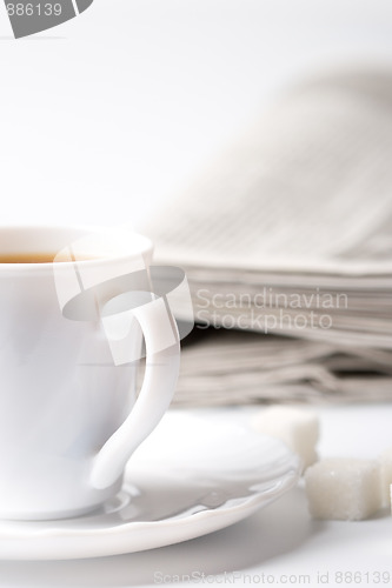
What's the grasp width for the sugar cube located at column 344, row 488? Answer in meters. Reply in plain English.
Side to side, the width of the sugar cube located at column 344, row 488 is about 0.015 m.
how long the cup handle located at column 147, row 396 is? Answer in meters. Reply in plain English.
The estimated length of the cup handle located at column 147, row 396 is 0.043 m.
